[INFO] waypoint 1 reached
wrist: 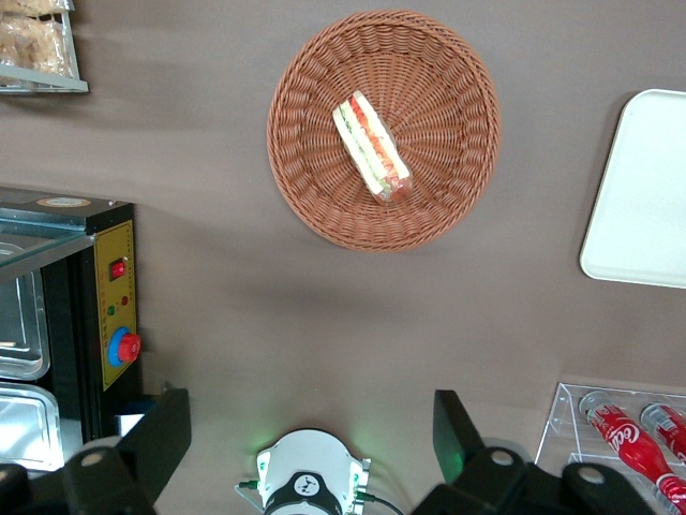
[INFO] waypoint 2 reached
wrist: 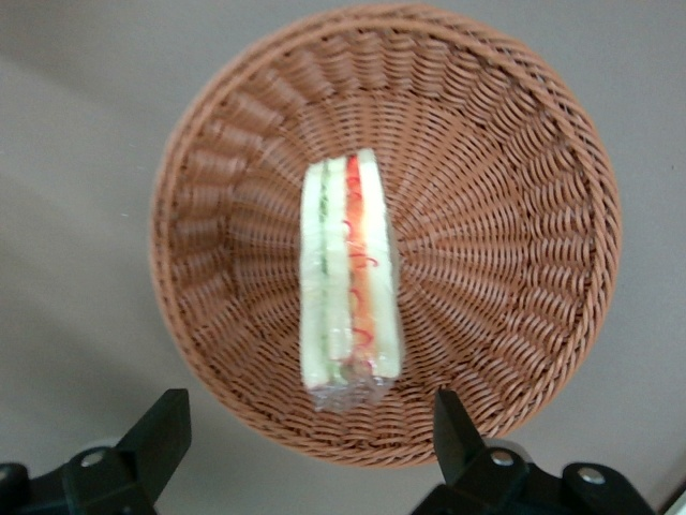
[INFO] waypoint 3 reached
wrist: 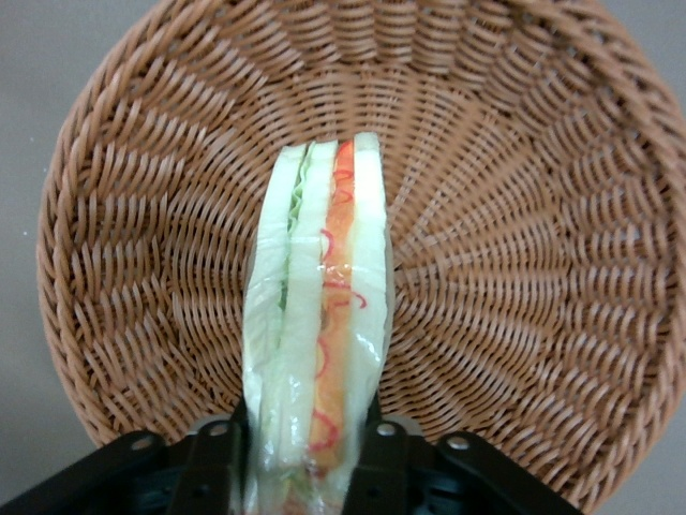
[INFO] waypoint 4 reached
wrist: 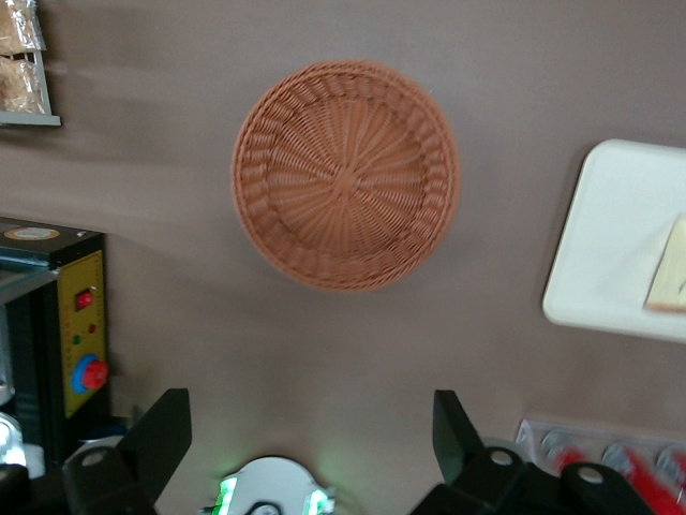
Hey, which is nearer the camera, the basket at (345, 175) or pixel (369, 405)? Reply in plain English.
the basket at (345, 175)

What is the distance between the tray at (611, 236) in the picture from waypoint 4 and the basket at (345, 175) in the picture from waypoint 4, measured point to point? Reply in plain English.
Somewhere around 38.9 centimetres.

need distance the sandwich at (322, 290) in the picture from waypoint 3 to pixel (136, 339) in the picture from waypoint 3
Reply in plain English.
Approximately 13.0 centimetres.

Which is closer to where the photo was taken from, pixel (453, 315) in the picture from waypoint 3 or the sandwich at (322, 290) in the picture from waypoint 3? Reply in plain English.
the sandwich at (322, 290) in the picture from waypoint 3

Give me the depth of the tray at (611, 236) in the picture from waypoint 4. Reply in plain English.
About 59.1 centimetres from the camera.

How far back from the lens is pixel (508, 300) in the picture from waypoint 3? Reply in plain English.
Approximately 21.6 centimetres.

